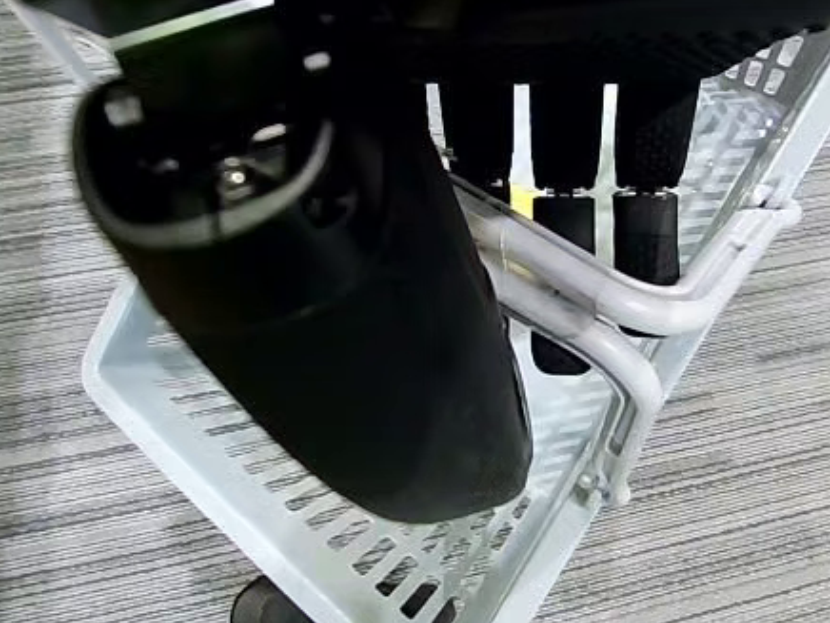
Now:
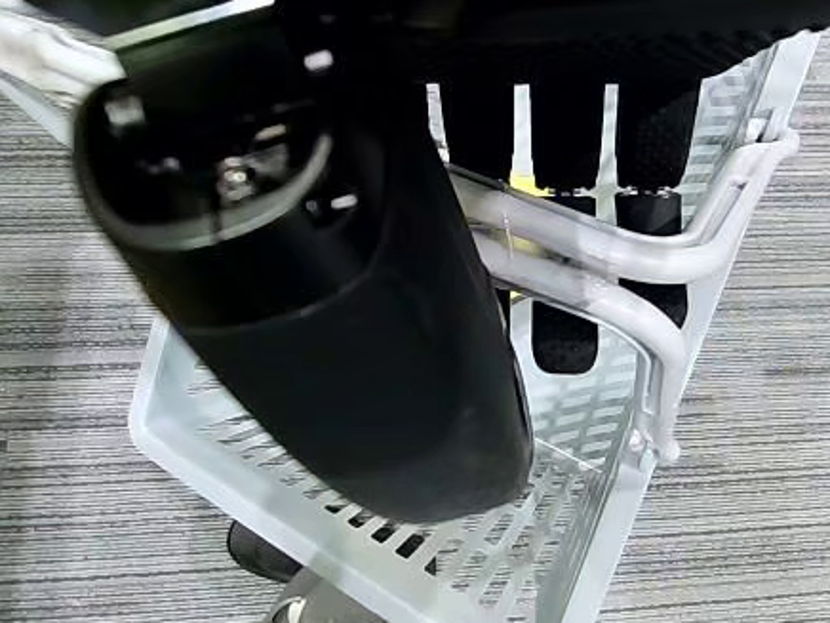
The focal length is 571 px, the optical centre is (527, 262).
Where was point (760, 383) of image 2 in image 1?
[756, 371]
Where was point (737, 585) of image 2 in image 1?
[766, 581]
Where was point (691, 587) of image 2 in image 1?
[720, 591]
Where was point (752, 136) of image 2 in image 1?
moved
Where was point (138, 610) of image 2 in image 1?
out of view
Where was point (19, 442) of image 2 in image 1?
out of view
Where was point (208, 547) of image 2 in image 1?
out of view
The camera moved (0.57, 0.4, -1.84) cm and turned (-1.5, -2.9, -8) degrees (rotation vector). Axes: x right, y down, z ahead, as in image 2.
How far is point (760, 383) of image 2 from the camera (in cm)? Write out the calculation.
Same point in image 1: (756, 371)
Lens distortion: small
With the camera's turn undone = (756, 371) rotated by (1.5, 2.9, 8) degrees = (772, 391)
Parallax in x = 772 - 760 = 12 px
Pixels from centre = 772 - 527 = 245 px
Depth = (focal length × move right - pixels from centre × move ahead) / parallax = (571 × 0.57 - 245 × (-1.84)) / 12 = (325.47 - (-450.8)) / 12 = 776.27 / 12 = 64.7 cm
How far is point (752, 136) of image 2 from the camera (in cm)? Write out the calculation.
Same point in image 1: it moved, so can't triangulate
Depth by eye ≈ 18.7 cm
